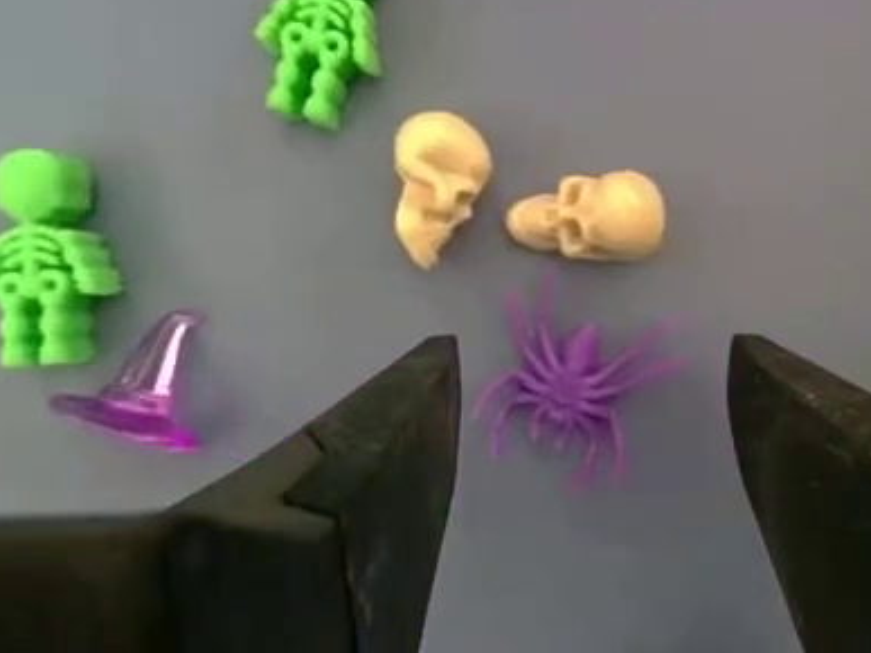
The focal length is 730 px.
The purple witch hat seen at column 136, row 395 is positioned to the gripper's left.
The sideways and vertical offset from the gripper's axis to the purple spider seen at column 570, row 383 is 4 mm left and 7 mm down.
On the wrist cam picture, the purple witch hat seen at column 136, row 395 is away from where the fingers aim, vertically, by 9 mm down.
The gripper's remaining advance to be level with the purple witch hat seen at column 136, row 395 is 6 mm.
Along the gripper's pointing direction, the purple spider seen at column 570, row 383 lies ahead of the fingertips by 7 mm.
